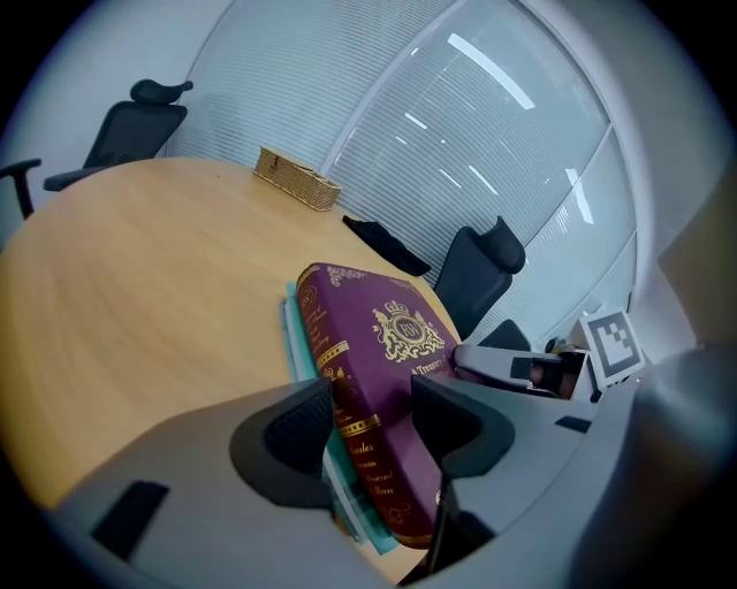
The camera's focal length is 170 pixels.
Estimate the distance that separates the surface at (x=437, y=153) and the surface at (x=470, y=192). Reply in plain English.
The estimated distance from the surface at (x=470, y=192) to the surface at (x=437, y=153) is 22.7 cm.
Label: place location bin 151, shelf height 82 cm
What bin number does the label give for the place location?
Bin 151.
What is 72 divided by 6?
72 divided by 6 is 12.
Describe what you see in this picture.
A gripper is at a purple book with gold decoration on a wooden table, with a wicker basket, a black cloth-like item, office chairs and glass walls with blinds beyond.
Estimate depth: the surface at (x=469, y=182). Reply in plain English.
Seen from the camera, the surface at (x=469, y=182) lies at a depth of 62.6 cm.
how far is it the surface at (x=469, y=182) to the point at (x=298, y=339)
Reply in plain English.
The distance from the surface at (x=469, y=182) to the point at (x=298, y=339) is 87.7 cm.
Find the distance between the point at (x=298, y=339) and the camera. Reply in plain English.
The distance from the camera to the point at (x=298, y=339) is 14.6 cm.
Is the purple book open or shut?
Shut.
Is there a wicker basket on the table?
Yes, there is.
